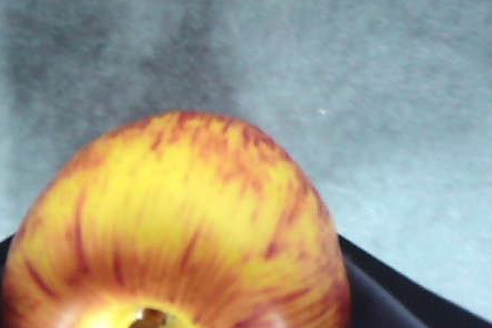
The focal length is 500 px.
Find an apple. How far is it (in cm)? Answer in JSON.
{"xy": [178, 245], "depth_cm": 8.0}
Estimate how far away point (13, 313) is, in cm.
9.2
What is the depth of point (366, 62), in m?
0.142
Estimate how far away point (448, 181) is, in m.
0.158
